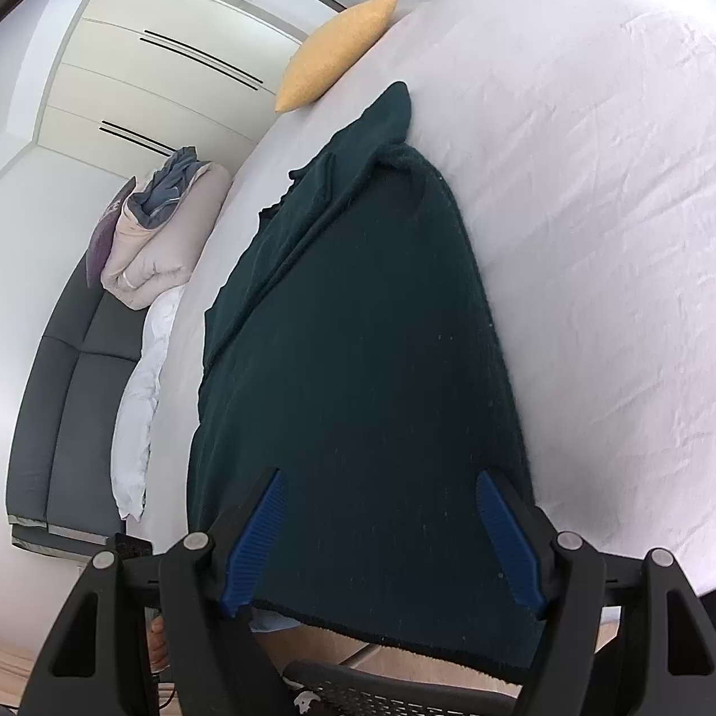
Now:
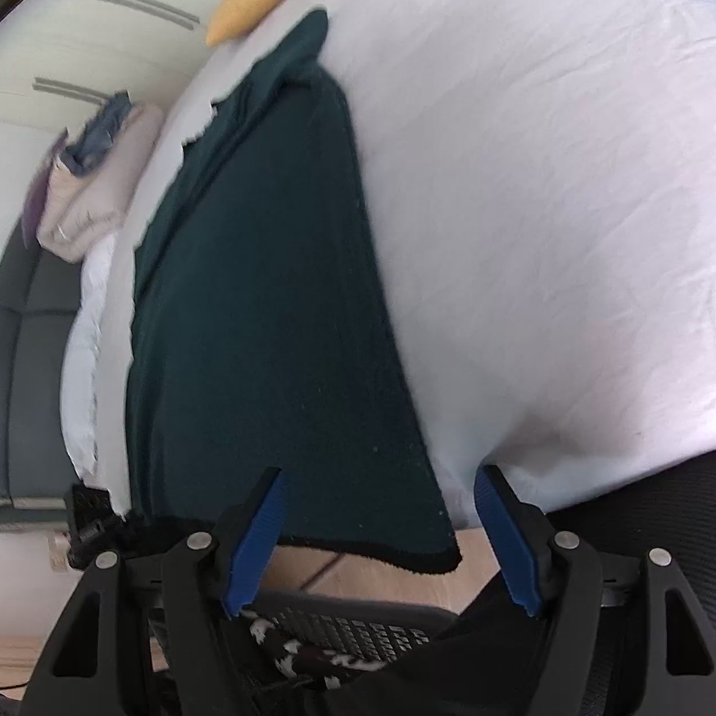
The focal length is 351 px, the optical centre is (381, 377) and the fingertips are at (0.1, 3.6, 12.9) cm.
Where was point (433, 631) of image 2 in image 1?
out of view
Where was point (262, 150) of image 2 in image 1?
[358, 237]
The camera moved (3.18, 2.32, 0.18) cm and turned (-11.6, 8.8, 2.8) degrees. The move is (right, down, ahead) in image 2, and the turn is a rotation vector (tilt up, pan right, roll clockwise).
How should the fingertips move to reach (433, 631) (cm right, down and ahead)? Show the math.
Match in image 1: out of view, so can't triangulate
Depth by eye ≈ 25.7 cm
Right of the camera ≈ 4.8 cm
Down from the camera ≈ 23.3 cm
From the fingertips = (right, down, depth) − fingertips = (4.8, 23.3, 25.7) − (0.1, 3.6, 12.9) = (4.7, 19.7, 12.8) cm
Between the fingers? no
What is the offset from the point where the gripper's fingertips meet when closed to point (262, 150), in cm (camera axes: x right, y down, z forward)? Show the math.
Match in image 1: (358, 237)
Lens distortion: too large to triangulate
Depth by eye ≈ 21.8 cm
Right of the camera ≈ -9.3 cm
Down from the camera ≈ -17.6 cm
From the fingertips = (right, down, depth) − fingertips = (-9.3, -17.6, 21.8) − (0.1, 3.6, 12.9) = (-9.4, -21.2, 8.9) cm
Between the fingers? no
